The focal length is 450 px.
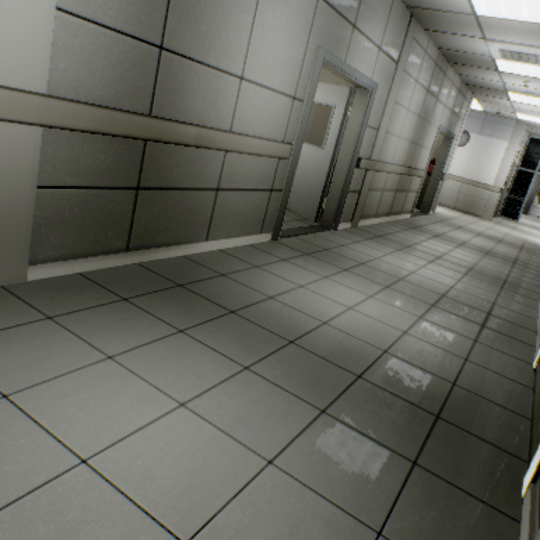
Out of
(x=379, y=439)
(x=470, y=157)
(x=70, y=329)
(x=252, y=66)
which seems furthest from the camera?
(x=470, y=157)

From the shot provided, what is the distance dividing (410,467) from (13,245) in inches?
98.9

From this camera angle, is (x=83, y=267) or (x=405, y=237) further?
(x=405, y=237)

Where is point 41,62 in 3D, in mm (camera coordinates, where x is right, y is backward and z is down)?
(-1226, -2511, -1135)

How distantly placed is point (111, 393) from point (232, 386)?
0.58m

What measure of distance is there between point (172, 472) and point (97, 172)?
2.09 meters

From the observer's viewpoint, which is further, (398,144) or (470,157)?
(470,157)

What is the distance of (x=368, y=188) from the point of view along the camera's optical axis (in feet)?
23.9

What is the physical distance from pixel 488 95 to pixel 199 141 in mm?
9826

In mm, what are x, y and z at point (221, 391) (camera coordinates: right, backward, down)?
(-230, -2317, 601)

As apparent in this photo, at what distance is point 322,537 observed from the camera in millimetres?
1624

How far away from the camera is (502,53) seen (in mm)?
6565

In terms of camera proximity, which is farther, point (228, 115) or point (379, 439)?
point (228, 115)

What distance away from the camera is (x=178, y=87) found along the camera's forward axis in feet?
11.0

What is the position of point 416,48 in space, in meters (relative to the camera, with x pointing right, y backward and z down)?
(2.36, -6.83, -3.58)

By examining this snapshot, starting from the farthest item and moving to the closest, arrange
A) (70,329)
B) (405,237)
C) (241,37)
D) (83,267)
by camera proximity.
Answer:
1. (405,237)
2. (241,37)
3. (83,267)
4. (70,329)

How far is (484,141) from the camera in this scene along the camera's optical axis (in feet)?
45.9

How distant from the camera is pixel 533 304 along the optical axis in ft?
17.6

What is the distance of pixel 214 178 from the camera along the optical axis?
160 inches

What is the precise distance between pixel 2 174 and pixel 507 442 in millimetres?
3148

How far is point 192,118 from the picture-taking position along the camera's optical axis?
3582 mm

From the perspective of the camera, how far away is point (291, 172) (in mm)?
5067

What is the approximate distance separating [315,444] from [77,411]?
103 cm
